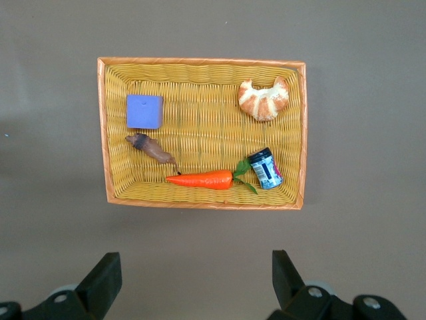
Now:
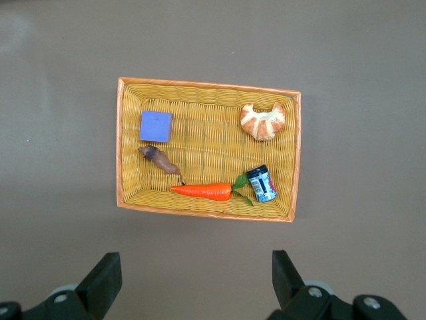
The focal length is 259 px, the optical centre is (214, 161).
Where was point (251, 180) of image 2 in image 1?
[254, 165]
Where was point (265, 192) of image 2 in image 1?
[269, 178]
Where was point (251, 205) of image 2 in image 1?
[255, 192]
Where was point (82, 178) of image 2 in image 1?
[69, 173]
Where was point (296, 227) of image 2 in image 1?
[305, 214]
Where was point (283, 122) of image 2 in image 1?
[286, 98]
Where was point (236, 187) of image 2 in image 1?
[237, 173]
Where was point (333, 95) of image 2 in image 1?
[341, 65]
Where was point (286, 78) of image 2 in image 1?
[288, 48]
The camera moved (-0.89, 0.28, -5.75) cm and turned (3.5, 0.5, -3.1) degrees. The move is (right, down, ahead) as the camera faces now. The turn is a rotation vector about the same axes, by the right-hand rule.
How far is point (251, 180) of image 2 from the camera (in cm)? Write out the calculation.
Same point in image 1: (254, 165)
Lens distortion: small
Corrected for the turn = (254, 165) rotated by (-3.5, -0.5, 3.1) degrees = (251, 183)
Shift in y = 183 - 180 = 3 px, too small to triangulate
Depth by eye ≈ 58.0 cm
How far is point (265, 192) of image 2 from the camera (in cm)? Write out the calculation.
Same point in image 1: (269, 178)
Lens distortion: small
Corrected for the turn = (269, 178) rotated by (-3.5, -0.5, 3.1) degrees = (266, 197)
Shift in y = 197 - 192 = 5 px, too small to triangulate
Depth by eye ≈ 57.1 cm
